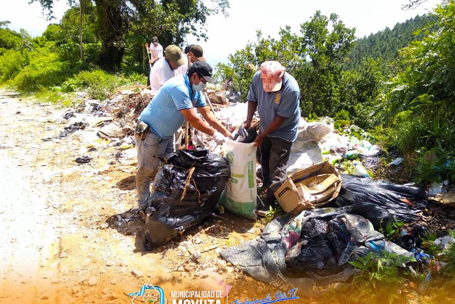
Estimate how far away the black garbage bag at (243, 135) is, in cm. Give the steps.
Endpoints: (234, 135), (257, 134)
Actual size: about 25.0 cm
Size in the image = sqrt((257 - 234)^2 + (135 - 134)^2) = 23 px
Focal length: about 290 px
Depth = focal length * actual size / size in the image = 290 * 25.0 / 23 = 315.2 cm
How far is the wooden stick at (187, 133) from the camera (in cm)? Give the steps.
Endpoints: (187, 121), (186, 149)
Actual size: about 32.4 cm
Size in the image = sqrt((187 - 186)^2 + (149 - 121)^2) = 28 px
Depth = focal length * actual size / size in the image = 290 * 32.4 / 28 = 335.6 cm
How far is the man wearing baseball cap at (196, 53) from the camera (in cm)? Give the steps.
Endpoints: (193, 44), (193, 63)
Actual size: about 27.8 cm
Size in the image = 63 - 44 = 19 px
Depth = focal length * actual size / size in the image = 290 * 27.8 / 19 = 424.3 cm
